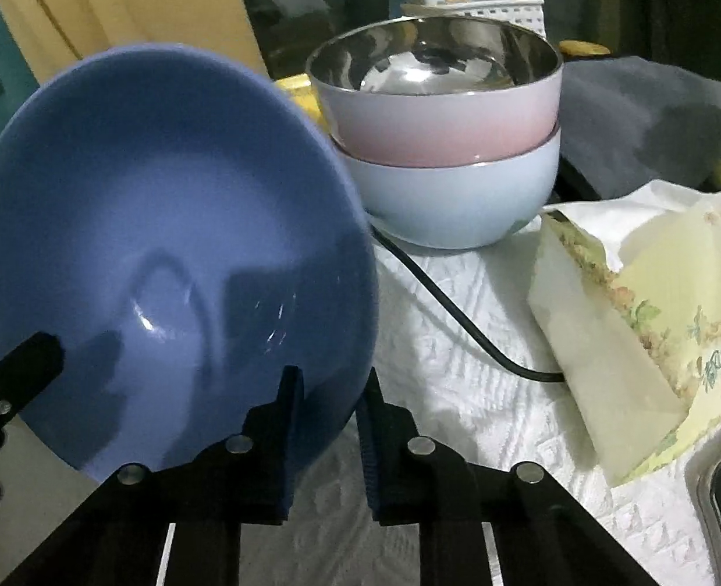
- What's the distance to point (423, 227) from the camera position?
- 0.153 metres.
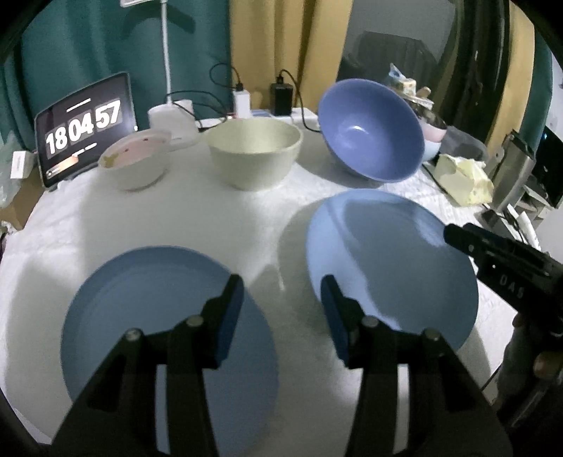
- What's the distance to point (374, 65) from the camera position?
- 0.592 metres.
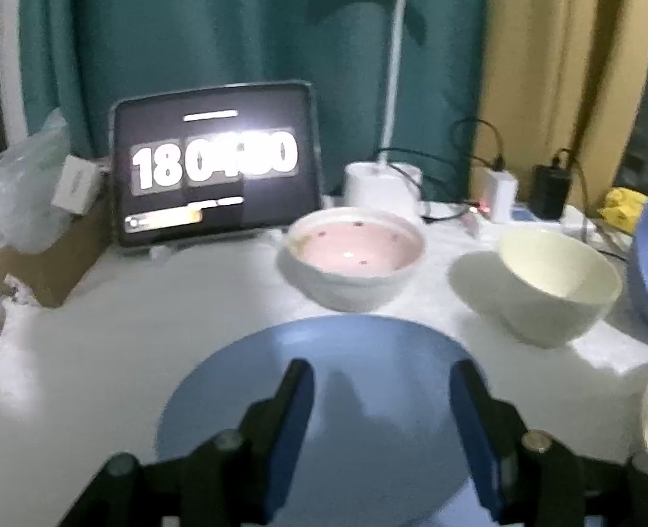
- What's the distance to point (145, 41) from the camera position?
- 0.387 metres.
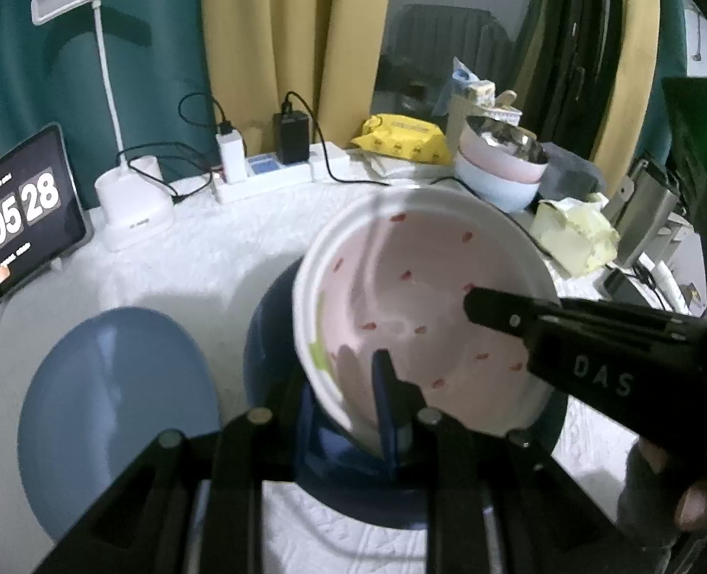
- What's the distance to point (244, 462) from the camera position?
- 0.059 metres.
